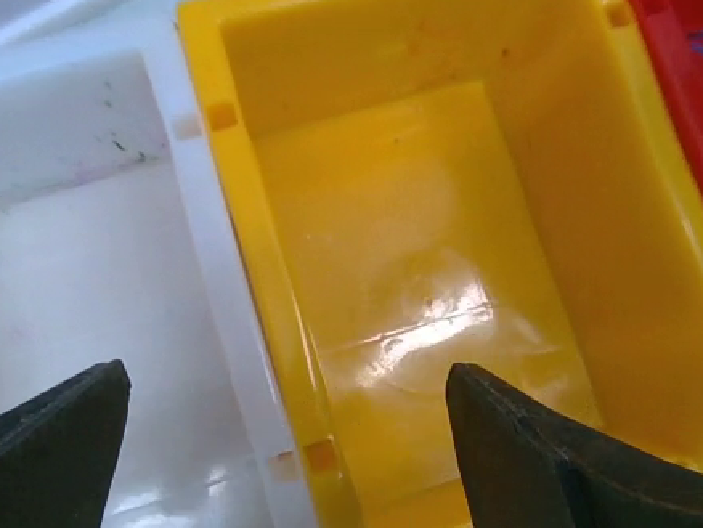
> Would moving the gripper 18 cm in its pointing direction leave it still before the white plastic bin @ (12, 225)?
nope
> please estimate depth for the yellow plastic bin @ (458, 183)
22.8 cm
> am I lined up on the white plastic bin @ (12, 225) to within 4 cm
nope
